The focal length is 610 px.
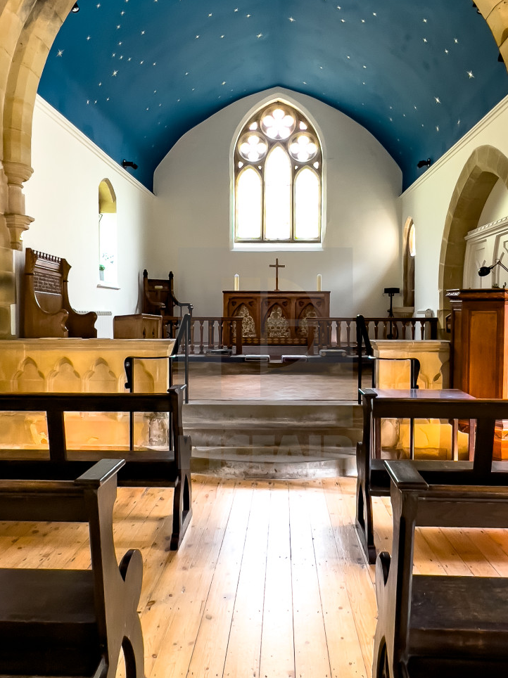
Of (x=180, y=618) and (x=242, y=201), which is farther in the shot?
(x=242, y=201)

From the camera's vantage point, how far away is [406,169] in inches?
430

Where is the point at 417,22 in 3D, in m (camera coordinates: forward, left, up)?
(6.58, -1.79, 3.46)

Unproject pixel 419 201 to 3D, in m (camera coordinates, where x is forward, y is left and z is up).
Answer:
(9.93, -2.72, 2.26)

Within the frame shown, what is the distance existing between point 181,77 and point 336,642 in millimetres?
8341

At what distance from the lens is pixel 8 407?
270 cm

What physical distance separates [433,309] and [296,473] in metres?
5.67

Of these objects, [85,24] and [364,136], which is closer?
[85,24]

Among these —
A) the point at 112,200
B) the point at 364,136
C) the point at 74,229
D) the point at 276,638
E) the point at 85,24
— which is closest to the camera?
the point at 276,638

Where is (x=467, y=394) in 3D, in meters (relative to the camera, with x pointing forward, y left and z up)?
(3.85, -1.35, -0.35)

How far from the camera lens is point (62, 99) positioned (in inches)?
259

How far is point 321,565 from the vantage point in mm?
2748

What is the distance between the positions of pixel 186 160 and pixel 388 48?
4911 mm

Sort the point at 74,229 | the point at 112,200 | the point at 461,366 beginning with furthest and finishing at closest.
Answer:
the point at 112,200 → the point at 74,229 → the point at 461,366

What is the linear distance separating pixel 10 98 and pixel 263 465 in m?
3.58

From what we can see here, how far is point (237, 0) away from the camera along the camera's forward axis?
24.9 feet

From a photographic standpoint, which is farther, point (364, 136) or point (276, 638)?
point (364, 136)

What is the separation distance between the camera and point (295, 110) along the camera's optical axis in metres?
11.5

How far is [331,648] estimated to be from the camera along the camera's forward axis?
2.09m

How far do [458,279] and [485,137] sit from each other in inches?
85.4

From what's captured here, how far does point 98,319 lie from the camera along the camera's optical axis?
26.7 feet

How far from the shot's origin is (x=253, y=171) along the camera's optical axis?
38.2 feet

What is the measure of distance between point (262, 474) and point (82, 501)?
2.90 meters
